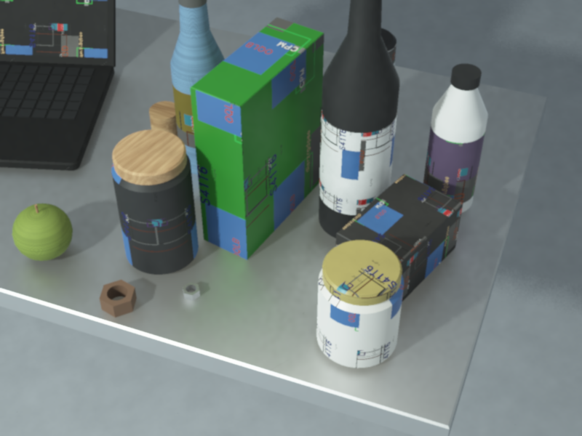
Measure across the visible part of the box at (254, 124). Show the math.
Real span ≈ 23.4 cm
Edge pixels: (250, 256), (258, 33)
Span in the image = sqrt((258 - 250)^2 + (256 - 33)^2) = 223 px
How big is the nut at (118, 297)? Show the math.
Real span ≈ 3.7 cm
Edge pixels: (100, 304), (136, 292)
Span in the image = sqrt((136 - 100)^2 + (304 - 292)^2) = 38 px
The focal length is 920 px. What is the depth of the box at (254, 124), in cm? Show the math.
Depth = focal length * real span / span in the image = 920 * 23.4 / 223 = 96.5 cm
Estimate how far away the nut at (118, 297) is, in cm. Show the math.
Depth = focal length * real span / span in the image = 920 * 3.7 / 38 = 89.6 cm
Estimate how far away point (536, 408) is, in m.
1.682
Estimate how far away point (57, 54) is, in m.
1.236
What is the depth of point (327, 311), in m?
0.845
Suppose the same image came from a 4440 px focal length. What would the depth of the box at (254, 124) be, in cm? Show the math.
Depth = focal length * real span / span in the image = 4440 * 23.4 / 223 = 465.9 cm
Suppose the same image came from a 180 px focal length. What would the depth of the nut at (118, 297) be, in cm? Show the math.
Depth = focal length * real span / span in the image = 180 * 3.7 / 38 = 17.5 cm
